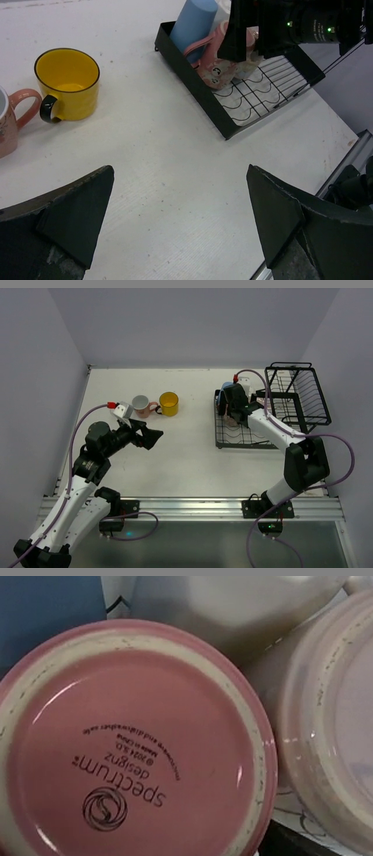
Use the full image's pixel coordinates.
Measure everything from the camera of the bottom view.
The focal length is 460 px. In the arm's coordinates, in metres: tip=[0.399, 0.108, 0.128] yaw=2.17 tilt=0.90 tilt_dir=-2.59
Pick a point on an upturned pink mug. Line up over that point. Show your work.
Upturned pink mug: at (122, 768)
Spot straight below the gripper: (121, 824)
Gap right in the picture ≈ 0.000 m
Gap up in the picture ≈ 0.018 m
Picture right, in the arm's axes = (cos(yaw), sin(yaw)) = (cos(2.17), sin(2.17)) = (-0.564, 0.826)
Picture up, in the arm's axes = (-sin(yaw), cos(yaw)) = (-0.826, -0.564)
Move = gap right · picture right + gap up · picture up = 0.000 · (-0.564, 0.826) + 0.018 · (-0.826, -0.564) = (-0.015, -0.010) m
Goal = tip + move = (0.399, 0.108) + (-0.015, -0.010) = (0.384, 0.098) m
Distance to move = √((-0.015)² + (-0.010)²) = 0.018 m
Lined up to begin with (within 0.02 m)? 0.018 < 0.02, so yes
